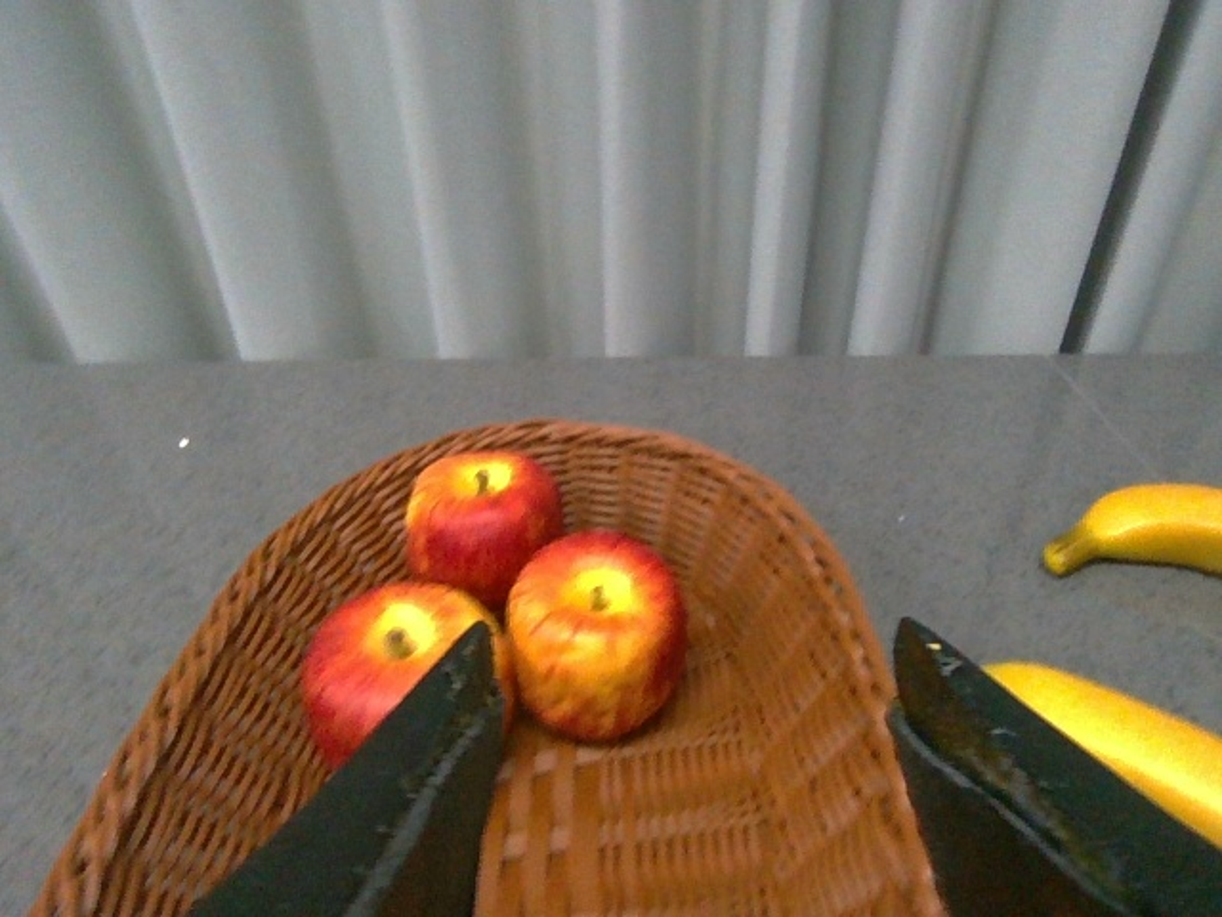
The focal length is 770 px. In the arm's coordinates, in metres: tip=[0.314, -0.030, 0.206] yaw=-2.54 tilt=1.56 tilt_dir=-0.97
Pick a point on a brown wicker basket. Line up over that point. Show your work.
Brown wicker basket: pixel (757, 801)
Where the gripper would land: below the picture
Offset right in the picture ≈ 0.041 m
Offset up in the picture ≈ 0.095 m
Picture right, in the arm's axes = (cos(yaw), sin(yaw)) = (cos(-2.54), sin(-2.54)) = (-0.824, -0.566)
Picture up, in the arm's axes = (-sin(yaw), cos(yaw)) = (0.566, -0.824)
Move = offset right × picture right + offset up × picture up = 0.041 × (-0.824, -0.566) + 0.095 × (0.566, -0.824) = (0.020, -0.101) m
Target = tip + move = (0.314, -0.030) + (0.020, -0.101) = (0.334, -0.131) m
Length of the move = √(0.020² + (-0.101)²) = 0.103 m
Lined up before the move (within 0.02 m)? 0.103 ≥ 0.02, so no
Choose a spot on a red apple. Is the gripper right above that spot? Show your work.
Red apple: pixel (596, 616)
Where the gripper would land: below the picture
Offset right in the picture ≈ -0.014 m
Offset up in the picture ≈ 0.124 m
Picture right, in the arm's axes = (cos(yaw), sin(yaw)) = (cos(-2.54), sin(-2.54)) = (-0.824, -0.566)
Picture up, in the arm's axes = (-sin(yaw), cos(yaw)) = (0.566, -0.824)
Move = offset right × picture right + offset up × picture up = -0.014 × (-0.824, -0.566) + 0.124 × (0.566, -0.824) = (0.082, -0.094) m
Target = tip + move = (0.314, -0.030) + (0.082, -0.094) = (0.396, -0.124) m
Length of the move = √(0.082² + (-0.094)²) = 0.125 m
Lined up (within 0.02 m)? 0.125 ≥ 0.02, so no
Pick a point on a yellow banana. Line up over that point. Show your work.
Yellow banana: pixel (1148, 524)
Where the gripper would land: below the picture
Offset right in the picture ≈ 0.254 m
Offset up in the picture ≈ 0.229 m
Picture right, in the arm's axes = (cos(yaw), sin(yaw)) = (cos(-2.54), sin(-2.54)) = (-0.824, -0.566)
Picture up, in the arm's axes = (-sin(yaw), cos(yaw)) = (0.566, -0.824)
Move = offset right × picture right + offset up × picture up = 0.254 × (-0.824, -0.566) + 0.229 × (0.566, -0.824) = (-0.080, -0.332) m
Target = tip + move = (0.314, -0.030) + (-0.080, -0.332) = (0.234, -0.362) m
Length of the move = √((-0.080)² + (-0.332)²) = 0.342 m
Lined up before the move (within 0.02 m)? 0.342 ≥ 0.02, so no
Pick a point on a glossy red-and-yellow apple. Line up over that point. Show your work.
Glossy red-and-yellow apple: pixel (482, 514)
Where the gripper would land: below the picture
Offset right in the picture ≈ -0.060 m
Offset up in the picture ≈ 0.174 m
Picture right, in the arm's axes = (cos(yaw), sin(yaw)) = (cos(-2.54), sin(-2.54)) = (-0.824, -0.566)
Picture up, in the arm's axes = (-sin(yaw), cos(yaw)) = (0.566, -0.824)
Move = offset right × picture right + offset up × picture up = -0.060 × (-0.824, -0.566) + 0.174 × (0.566, -0.824) = (0.148, -0.109) m
Target = tip + move = (0.314, -0.030) + (0.148, -0.109) = (0.462, -0.139) m
Length of the move = √(0.148² + (-0.109)²) = 0.184 m
Lined up before the move (within 0.02 m)? 0.184 ≥ 0.02, so no
